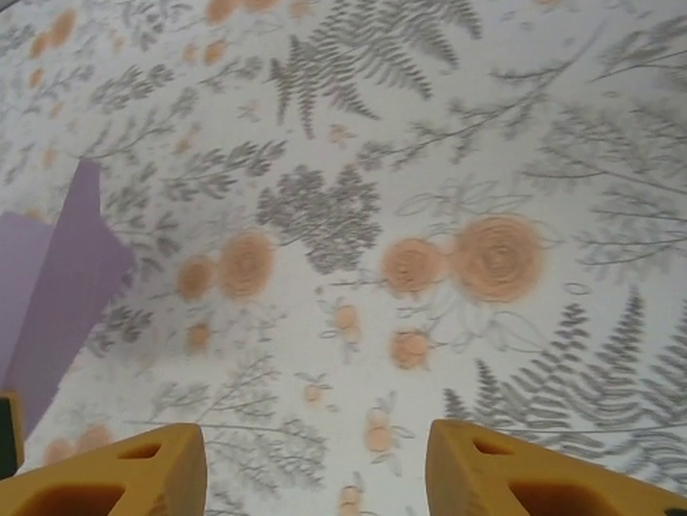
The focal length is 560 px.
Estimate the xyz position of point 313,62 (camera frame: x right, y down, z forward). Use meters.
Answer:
(-0.018, -0.118, 0.332)

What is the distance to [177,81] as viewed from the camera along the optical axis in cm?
40.0

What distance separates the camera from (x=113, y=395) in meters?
0.36

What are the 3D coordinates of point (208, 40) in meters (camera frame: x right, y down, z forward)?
(-0.097, -0.157, 0.391)

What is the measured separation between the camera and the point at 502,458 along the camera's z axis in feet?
0.26

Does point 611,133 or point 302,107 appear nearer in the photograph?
point 611,133

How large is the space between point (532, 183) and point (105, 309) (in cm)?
29.8

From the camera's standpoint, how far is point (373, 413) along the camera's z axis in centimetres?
26.5

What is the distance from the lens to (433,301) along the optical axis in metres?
0.26

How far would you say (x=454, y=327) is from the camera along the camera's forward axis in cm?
25.3

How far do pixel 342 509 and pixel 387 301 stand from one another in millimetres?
101

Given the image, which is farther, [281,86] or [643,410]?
[281,86]

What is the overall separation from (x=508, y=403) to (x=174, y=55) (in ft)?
1.11

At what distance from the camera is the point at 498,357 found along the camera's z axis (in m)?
0.24

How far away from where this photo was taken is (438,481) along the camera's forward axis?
0.293 ft

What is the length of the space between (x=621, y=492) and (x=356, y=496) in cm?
20.9

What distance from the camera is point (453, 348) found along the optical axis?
251 millimetres

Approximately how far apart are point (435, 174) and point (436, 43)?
0.07 metres

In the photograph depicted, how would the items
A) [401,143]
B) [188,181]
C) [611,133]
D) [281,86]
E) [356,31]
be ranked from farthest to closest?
[188,181] > [281,86] > [356,31] > [401,143] > [611,133]

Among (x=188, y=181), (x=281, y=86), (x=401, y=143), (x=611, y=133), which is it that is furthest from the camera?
(x=188, y=181)

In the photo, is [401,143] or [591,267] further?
[401,143]

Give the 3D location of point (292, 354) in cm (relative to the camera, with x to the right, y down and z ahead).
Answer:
(-2.7, 5.1, 29.6)
